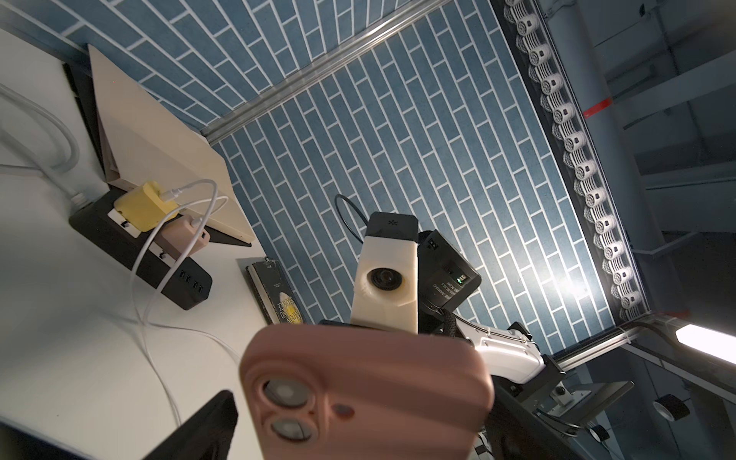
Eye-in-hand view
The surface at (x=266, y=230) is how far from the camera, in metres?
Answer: around 0.752 m
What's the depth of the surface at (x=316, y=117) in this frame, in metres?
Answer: around 0.724 m
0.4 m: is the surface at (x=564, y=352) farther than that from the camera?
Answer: yes
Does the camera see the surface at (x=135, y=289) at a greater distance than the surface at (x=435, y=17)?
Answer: no
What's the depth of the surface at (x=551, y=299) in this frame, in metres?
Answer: around 0.769 m
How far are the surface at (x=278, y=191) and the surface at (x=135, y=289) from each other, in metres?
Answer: around 0.480 m
